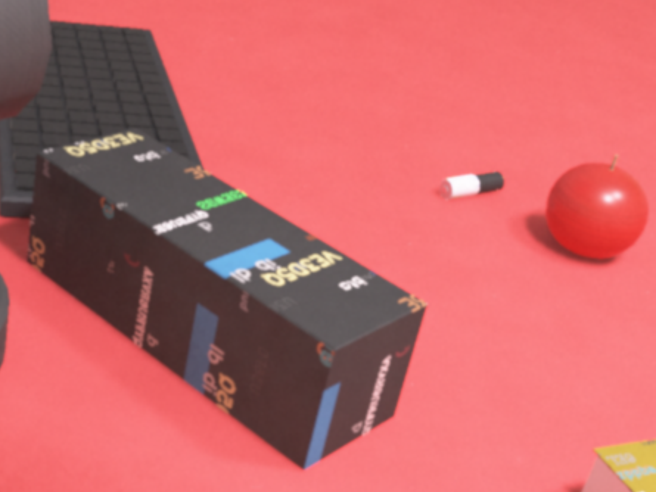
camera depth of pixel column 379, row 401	54.8 centimeters.
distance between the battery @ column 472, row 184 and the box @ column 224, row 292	32.1 centimeters.
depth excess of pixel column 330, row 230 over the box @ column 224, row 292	20.3 centimeters.
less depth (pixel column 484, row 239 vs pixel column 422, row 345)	Pixel column 422, row 345.
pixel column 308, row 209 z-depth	74.5 centimeters.
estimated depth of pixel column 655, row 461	53.4 centimeters.
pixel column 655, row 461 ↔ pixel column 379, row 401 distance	12.6 centimeters.
